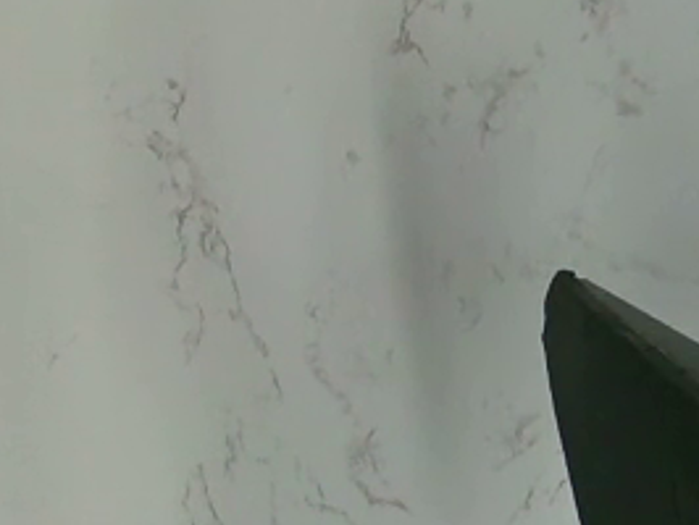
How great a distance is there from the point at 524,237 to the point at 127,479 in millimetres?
138

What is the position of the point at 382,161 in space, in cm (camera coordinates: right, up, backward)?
(0.8, 2.5, -25.3)

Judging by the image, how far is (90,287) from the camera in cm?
30.1

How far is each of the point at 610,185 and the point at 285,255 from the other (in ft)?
0.278

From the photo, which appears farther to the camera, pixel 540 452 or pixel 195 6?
pixel 195 6

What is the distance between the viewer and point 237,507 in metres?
0.280

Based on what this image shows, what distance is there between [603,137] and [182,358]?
129mm

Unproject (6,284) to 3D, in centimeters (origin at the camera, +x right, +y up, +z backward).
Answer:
(-10.8, -0.7, -31.8)

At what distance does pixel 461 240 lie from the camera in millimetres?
245

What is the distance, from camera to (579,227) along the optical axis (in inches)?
9.10

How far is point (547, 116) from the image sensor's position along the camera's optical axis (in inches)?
9.16

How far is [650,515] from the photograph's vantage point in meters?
0.115

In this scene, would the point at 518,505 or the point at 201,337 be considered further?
the point at 201,337

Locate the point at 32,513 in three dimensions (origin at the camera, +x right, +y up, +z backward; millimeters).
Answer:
(-98, -77, -317)

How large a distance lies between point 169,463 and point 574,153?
0.141 m

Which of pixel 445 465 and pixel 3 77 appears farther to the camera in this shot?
pixel 3 77

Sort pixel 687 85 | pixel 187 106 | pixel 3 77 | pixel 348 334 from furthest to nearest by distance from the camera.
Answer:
pixel 3 77
pixel 187 106
pixel 348 334
pixel 687 85

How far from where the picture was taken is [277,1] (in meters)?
0.265

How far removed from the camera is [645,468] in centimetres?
11.6

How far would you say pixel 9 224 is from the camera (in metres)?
0.316

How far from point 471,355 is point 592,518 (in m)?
0.111

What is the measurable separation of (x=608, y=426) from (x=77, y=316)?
0.210 m

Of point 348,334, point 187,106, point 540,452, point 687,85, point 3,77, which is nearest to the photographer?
point 687,85
